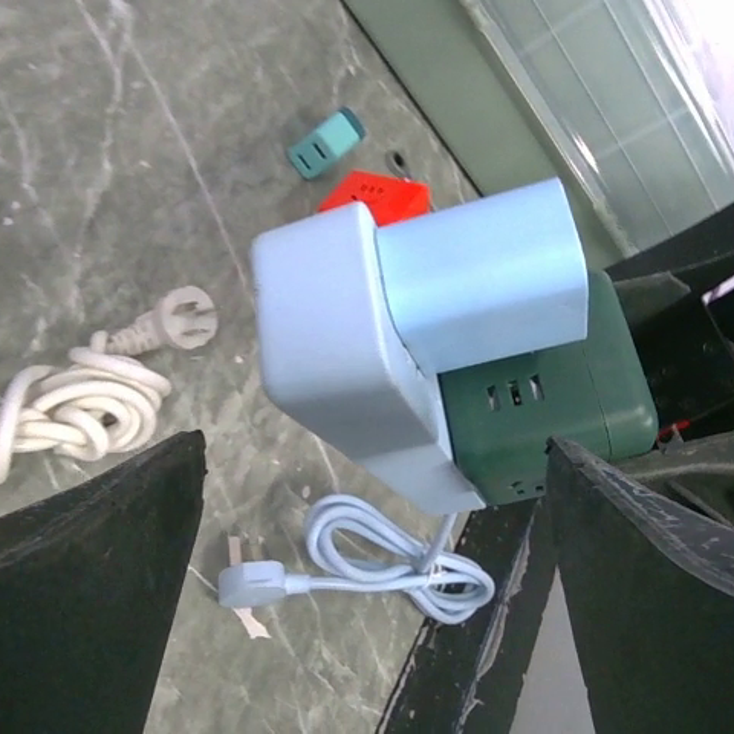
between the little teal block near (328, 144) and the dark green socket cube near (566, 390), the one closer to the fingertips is the dark green socket cube.
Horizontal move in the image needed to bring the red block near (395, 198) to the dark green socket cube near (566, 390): right.
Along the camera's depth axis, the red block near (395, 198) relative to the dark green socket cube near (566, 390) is farther.
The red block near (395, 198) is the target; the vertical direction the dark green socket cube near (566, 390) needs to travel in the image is up.
